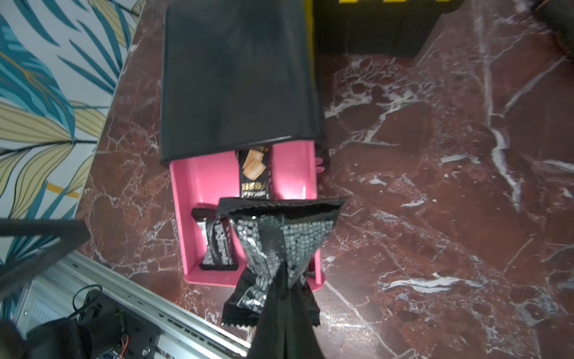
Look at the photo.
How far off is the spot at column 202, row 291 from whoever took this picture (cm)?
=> 38.4 cm
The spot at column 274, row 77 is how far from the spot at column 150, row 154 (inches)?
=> 15.8 in
